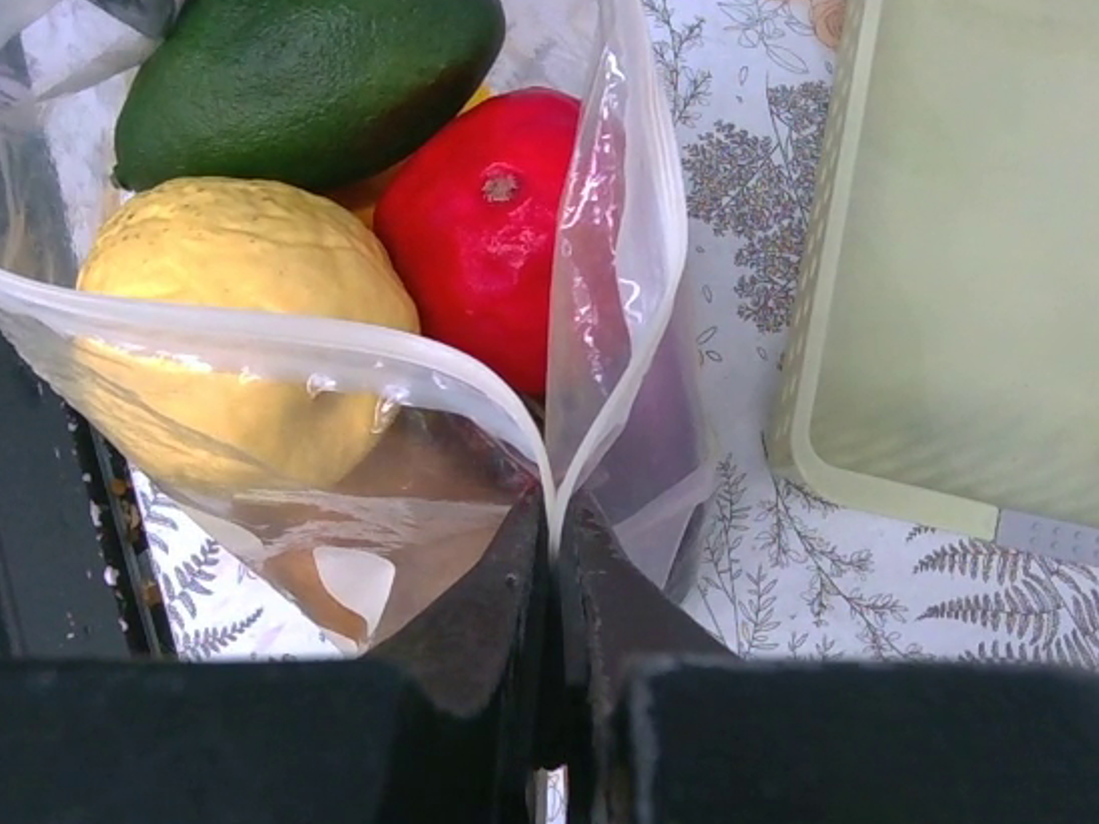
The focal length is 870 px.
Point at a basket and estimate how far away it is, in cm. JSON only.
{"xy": [1093, 361], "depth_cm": 34.7}
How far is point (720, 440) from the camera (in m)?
0.347
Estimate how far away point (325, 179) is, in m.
0.200
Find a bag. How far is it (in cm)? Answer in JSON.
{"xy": [37, 165], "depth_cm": 19.3}
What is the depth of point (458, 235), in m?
0.188
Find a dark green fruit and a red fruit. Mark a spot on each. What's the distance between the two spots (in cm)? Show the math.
Dark green fruit: at (325, 55), depth ≈ 18.6 cm
Red fruit: at (468, 207), depth ≈ 18.7 cm
Difference across the image ≈ 4.5 cm
Depth difference = 18.7 − 18.6 = 0.1 cm
Straight-line distance = √(difference across the image² + depth difference²) = √(4.5² + 0.1²) = 4.5 cm
